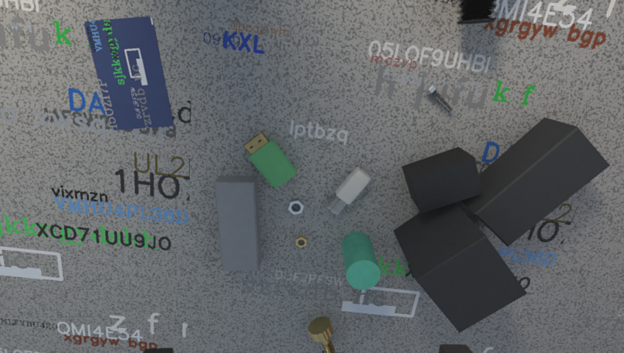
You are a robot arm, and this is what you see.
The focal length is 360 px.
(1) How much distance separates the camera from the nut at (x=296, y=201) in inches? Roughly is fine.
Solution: 13 in.
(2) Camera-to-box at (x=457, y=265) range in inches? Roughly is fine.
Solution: 10 in.
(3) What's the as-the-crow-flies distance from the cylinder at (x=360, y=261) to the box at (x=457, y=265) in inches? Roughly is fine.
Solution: 3 in.
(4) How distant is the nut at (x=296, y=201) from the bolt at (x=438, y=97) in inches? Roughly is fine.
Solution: 6 in.
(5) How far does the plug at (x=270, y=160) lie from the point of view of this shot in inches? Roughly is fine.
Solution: 12 in.
